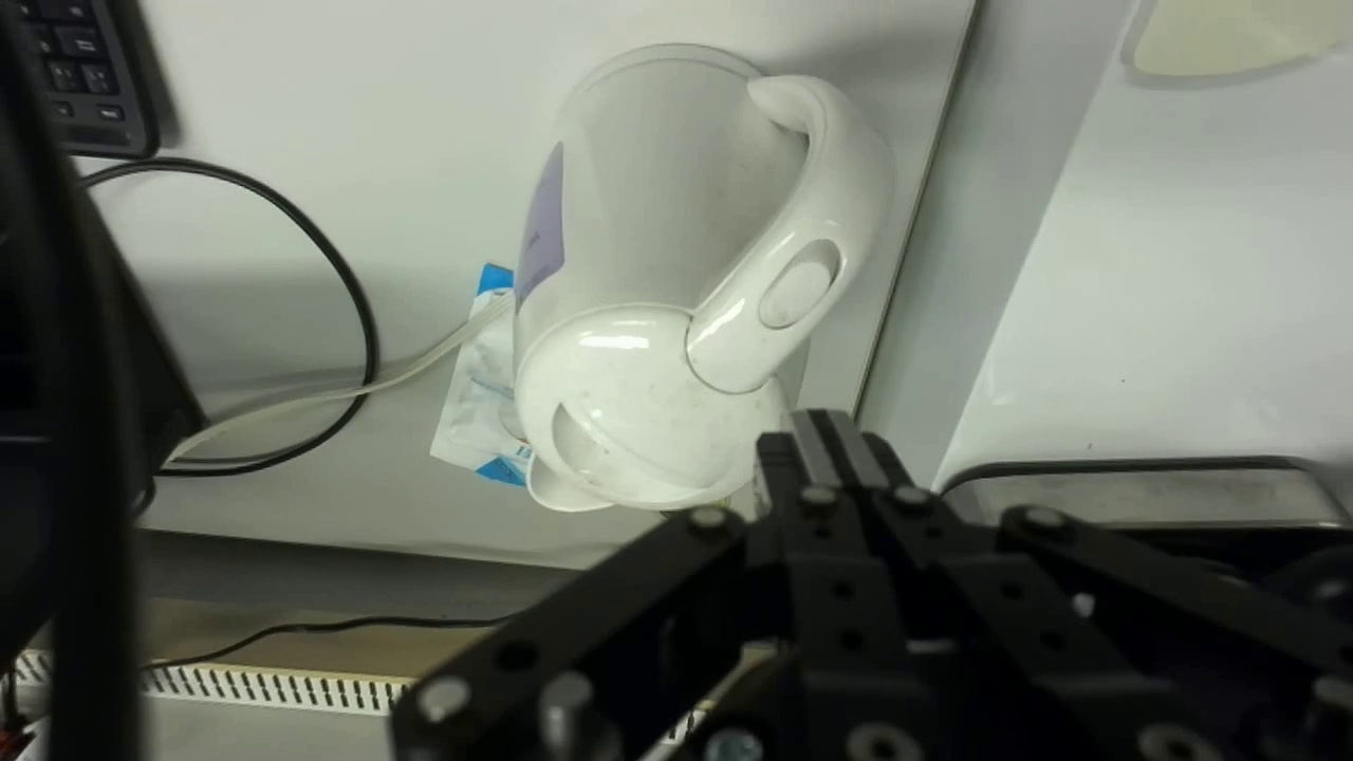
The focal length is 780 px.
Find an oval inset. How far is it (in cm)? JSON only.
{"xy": [799, 293], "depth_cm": 25.2}
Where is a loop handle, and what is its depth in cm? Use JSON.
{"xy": [846, 159], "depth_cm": 25.1}
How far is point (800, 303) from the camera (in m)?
0.26
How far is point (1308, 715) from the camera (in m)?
0.09
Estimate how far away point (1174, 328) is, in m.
0.35
